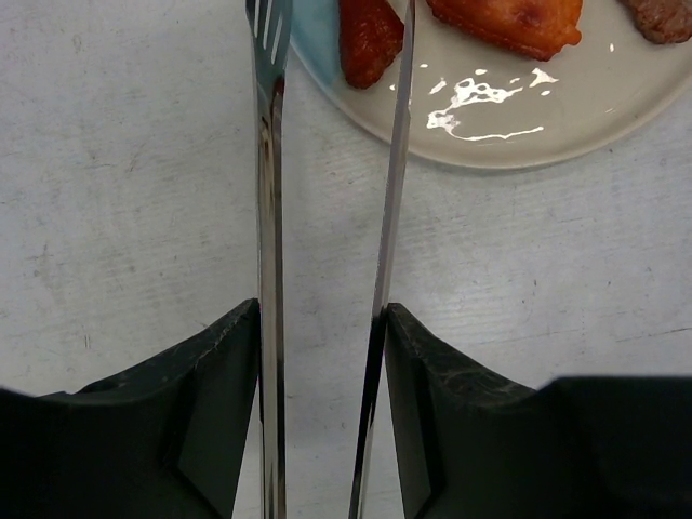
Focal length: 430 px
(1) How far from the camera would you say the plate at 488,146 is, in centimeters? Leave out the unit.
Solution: 19.1
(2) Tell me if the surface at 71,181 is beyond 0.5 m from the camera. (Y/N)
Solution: N
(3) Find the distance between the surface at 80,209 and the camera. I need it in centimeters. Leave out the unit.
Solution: 21.8
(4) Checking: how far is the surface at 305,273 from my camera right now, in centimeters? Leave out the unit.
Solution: 21.4
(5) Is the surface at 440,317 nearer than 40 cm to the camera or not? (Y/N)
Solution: Y
